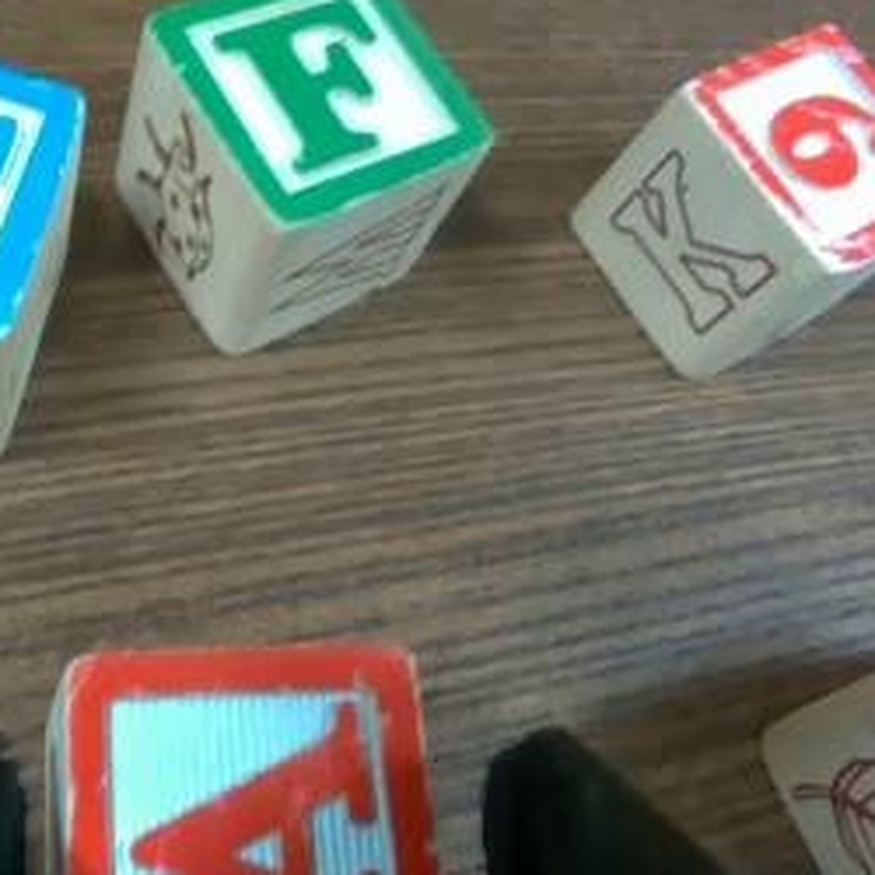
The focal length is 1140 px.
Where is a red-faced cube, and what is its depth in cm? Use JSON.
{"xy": [778, 187], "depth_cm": 13.3}
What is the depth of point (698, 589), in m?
0.14
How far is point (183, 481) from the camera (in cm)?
13.5
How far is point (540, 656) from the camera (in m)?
0.14
